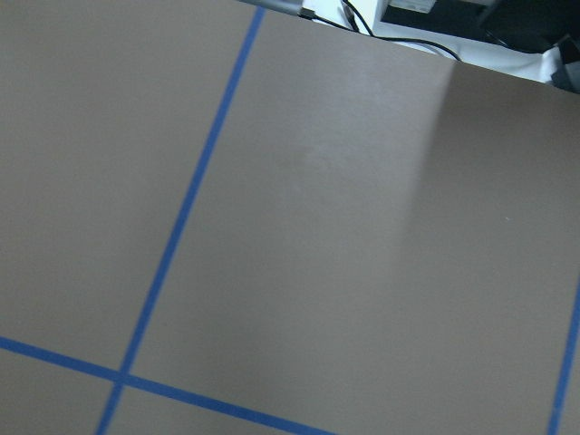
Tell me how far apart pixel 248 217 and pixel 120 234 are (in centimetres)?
12.5

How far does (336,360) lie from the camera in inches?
15.53

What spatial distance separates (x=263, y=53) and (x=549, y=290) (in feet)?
1.23

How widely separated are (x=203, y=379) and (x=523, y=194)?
14.31 inches

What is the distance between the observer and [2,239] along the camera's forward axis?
1.313 feet

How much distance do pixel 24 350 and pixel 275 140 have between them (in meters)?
0.31

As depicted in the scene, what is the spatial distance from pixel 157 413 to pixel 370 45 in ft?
1.38

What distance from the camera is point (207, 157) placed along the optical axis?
419mm

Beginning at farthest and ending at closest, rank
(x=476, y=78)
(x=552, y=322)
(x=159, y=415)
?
(x=476, y=78) → (x=552, y=322) → (x=159, y=415)

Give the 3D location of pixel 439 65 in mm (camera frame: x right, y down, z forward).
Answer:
(157, -159, 442)

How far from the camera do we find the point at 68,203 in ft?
1.34

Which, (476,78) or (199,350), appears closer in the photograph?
(199,350)

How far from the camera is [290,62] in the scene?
0.44m

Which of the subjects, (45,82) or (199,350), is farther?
(45,82)

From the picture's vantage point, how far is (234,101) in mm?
428

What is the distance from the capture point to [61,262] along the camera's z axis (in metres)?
0.40

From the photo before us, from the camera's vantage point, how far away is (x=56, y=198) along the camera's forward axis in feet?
1.34

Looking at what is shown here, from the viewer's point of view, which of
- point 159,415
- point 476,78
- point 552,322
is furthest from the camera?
point 476,78

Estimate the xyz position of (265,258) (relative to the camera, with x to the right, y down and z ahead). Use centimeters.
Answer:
(-2.4, 4.2, 40.6)

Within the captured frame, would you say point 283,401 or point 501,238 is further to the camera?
point 501,238

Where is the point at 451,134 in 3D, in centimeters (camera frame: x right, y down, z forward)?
(16.6, -8.4, 43.1)

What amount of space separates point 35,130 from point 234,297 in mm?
260

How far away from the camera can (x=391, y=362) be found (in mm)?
396
